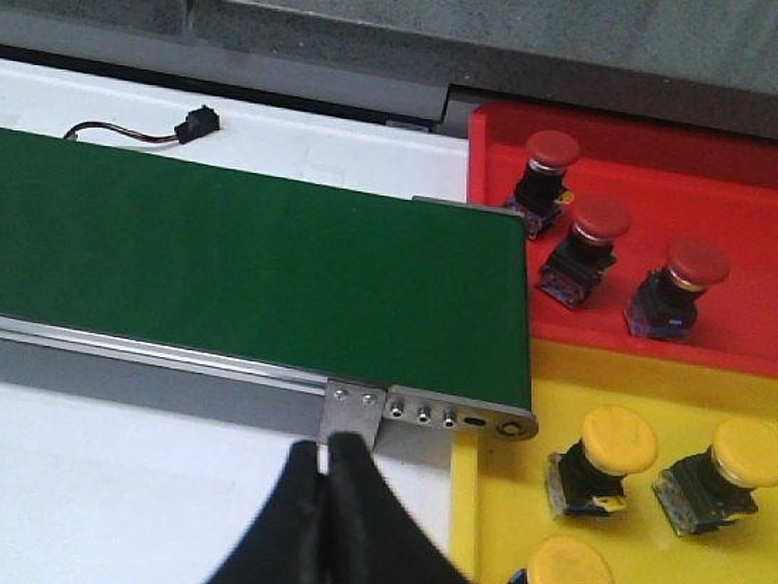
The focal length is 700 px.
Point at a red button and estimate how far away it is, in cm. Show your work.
Location: (553, 148)
Edges: (527, 149), (578, 149)
Apparent size = 578 - 527 = 51 px
Actual size ~ 3.5 cm
Depth = focal length * actual size / apparent size = 700 * 3.5 / 51 = 48.0 cm
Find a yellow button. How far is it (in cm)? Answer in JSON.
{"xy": [568, 576], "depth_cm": 30.7}
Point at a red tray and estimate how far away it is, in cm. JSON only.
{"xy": [685, 182], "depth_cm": 60.3}
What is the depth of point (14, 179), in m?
0.447
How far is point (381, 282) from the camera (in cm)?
41.7
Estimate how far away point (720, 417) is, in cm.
45.5
